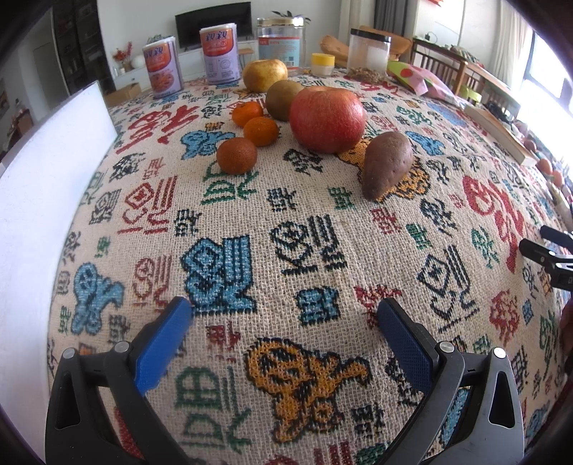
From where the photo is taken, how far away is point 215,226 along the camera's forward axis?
0.461 feet

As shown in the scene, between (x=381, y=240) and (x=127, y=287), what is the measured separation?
0.554ft

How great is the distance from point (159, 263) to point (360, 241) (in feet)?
0.42

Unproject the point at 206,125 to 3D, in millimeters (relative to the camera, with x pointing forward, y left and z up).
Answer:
(223, 89, 129)

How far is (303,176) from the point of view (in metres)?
0.17

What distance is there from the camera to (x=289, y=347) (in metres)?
0.10

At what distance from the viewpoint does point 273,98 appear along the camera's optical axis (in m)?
0.20

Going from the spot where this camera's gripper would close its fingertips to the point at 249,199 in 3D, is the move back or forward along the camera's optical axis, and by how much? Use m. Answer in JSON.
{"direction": "forward", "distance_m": 0.024}

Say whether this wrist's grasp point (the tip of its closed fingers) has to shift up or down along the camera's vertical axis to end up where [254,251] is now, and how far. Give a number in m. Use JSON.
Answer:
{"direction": "up", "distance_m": 0.026}

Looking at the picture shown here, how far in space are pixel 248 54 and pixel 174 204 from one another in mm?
2557

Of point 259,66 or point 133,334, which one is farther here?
point 259,66

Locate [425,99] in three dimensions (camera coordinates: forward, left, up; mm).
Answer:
(328, -300, 291)

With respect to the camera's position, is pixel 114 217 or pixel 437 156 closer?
pixel 114 217

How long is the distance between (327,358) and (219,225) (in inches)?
4.06

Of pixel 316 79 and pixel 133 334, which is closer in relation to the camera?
pixel 133 334

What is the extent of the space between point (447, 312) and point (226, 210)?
0.16 m

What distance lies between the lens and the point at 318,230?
0.451 feet

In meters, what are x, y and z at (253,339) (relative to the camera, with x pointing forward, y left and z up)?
(0.101, 0.015, -0.051)

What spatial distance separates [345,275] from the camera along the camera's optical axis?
12.0 cm

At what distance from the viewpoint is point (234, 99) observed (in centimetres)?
26.6

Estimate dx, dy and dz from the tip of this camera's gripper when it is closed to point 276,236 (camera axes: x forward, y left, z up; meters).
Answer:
(0.006, 0.004, 0.035)

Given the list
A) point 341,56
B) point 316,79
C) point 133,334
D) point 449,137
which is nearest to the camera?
point 133,334

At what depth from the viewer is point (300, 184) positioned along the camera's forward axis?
16.0 centimetres

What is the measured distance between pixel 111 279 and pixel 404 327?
0.572 feet

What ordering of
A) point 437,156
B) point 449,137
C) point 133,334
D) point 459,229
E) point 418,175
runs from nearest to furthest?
1. point 133,334
2. point 459,229
3. point 418,175
4. point 437,156
5. point 449,137

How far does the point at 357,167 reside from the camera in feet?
0.57

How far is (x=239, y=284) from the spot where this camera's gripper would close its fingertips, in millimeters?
28
